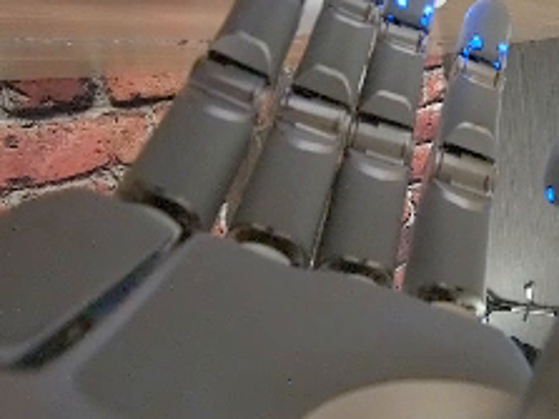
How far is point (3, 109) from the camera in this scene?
0.64 m

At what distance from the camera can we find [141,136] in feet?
2.41

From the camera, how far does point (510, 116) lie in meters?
2.14

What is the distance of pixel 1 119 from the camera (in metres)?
0.64

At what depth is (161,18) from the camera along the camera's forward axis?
0.34m

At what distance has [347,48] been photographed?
128mm

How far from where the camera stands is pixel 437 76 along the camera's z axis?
112.6cm
